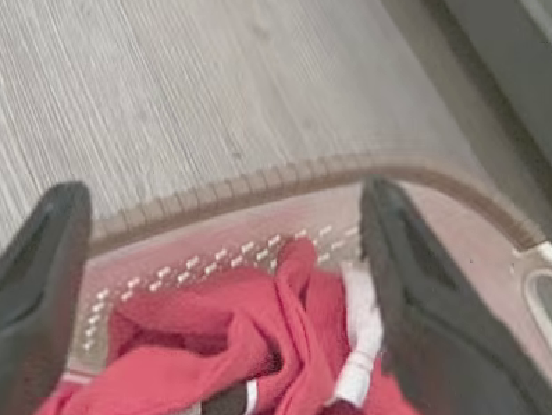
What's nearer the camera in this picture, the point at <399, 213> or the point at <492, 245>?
the point at <399, 213>
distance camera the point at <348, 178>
26 cm
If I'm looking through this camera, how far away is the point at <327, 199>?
27 cm
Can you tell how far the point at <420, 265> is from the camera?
10 cm
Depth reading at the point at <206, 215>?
23 cm
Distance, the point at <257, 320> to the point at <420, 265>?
15 cm
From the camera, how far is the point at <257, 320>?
24 cm
